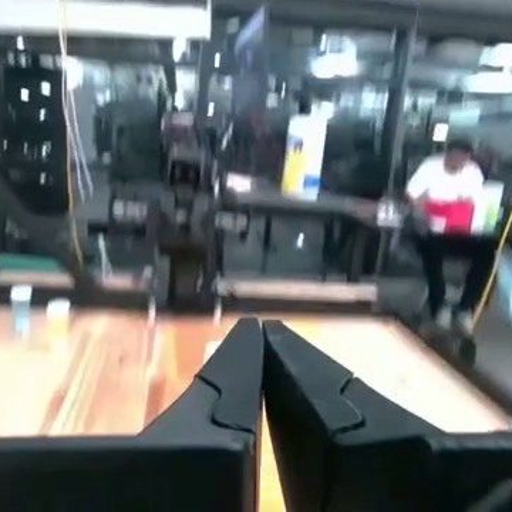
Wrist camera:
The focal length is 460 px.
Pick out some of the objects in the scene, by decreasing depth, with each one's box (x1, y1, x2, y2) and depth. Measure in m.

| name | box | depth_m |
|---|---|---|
| red box | [425, 201, 475, 233] | 2.443 |
| yellow and white container | [282, 115, 327, 199] | 1.309 |
| small yellow bottle | [46, 299, 71, 347] | 0.723 |
| clear plastic bottle | [10, 286, 33, 338] | 0.638 |

